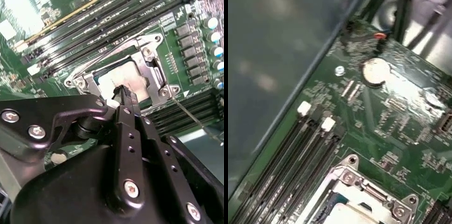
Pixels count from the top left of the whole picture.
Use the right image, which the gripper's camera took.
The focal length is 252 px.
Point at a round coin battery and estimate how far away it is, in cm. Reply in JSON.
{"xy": [373, 71], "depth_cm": 19.1}
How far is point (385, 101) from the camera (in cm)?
19.7
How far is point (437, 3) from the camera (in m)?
0.21
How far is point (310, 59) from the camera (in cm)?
18.3
